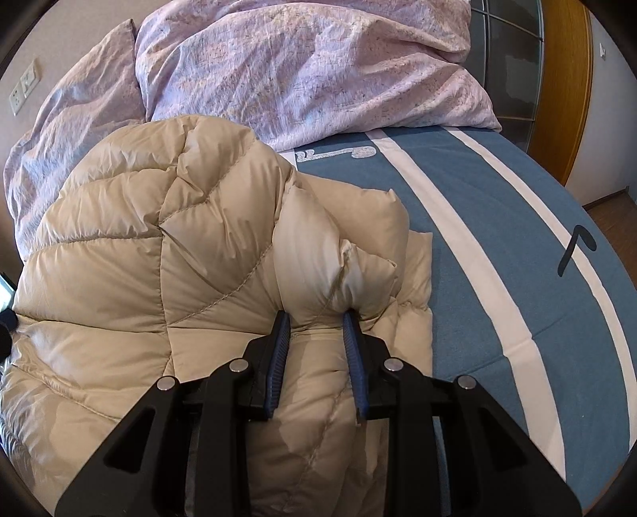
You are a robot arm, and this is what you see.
Looking at this photo, what's the depth of the surface at [485, 304]? A rough figure will do.
134 mm
How far off is the striped blue bedsheet near [498, 223] from whoever took this picture? A rough figure will do.
174 mm
Which sits further from the lens, the surface at [348, 156] or the surface at [340, 220]?
The surface at [348, 156]
Range to the surface at [498, 147]? A rough figure will do.
259 mm
The surface at [165, 168] or the lilac pillows near [319, 64]: which one is nearer the camera?
The surface at [165, 168]
Not the pixel distance, the real one: how far is the striped blue bedsheet near [498, 223] from the lilac pillows near [319, 64]? A rough figure will do.
264 mm
how far away is the surface at [331, 169] from the camera in this shot
A rough figure will do.
261 mm
